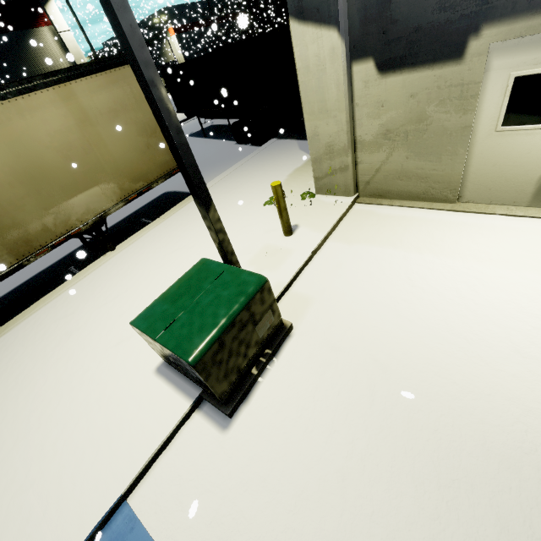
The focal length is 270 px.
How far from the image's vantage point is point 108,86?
6.19 m

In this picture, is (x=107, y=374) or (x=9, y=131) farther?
(x=9, y=131)

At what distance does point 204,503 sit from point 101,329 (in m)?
3.56

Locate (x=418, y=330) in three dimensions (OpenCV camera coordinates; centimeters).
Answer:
(195, 80, 357)

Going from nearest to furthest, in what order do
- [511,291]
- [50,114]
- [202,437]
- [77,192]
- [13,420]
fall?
[202,437] → [511,291] → [13,420] → [50,114] → [77,192]

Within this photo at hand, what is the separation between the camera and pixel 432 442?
8.78ft

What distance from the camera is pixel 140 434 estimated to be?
3328 millimetres

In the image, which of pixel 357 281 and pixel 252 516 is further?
pixel 357 281

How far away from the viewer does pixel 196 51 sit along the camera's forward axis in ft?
162

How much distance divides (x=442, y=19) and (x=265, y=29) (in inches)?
2310

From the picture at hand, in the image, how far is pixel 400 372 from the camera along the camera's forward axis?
3246mm

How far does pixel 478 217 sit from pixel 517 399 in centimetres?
339

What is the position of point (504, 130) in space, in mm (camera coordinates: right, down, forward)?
(3693, -2210, 4273)

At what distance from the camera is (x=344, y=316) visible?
4043mm

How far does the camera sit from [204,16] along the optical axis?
161 feet

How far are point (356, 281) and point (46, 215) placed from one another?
6.53 metres

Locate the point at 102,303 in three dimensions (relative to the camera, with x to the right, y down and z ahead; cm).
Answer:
(-349, 68, 563)

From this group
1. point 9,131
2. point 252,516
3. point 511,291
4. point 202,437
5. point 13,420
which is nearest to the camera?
point 252,516

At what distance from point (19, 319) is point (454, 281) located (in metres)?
8.47

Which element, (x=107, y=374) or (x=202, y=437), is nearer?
(x=202, y=437)

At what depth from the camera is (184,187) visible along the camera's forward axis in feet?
34.6

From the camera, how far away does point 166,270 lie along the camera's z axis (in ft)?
19.5

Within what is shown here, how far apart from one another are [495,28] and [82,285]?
8710mm
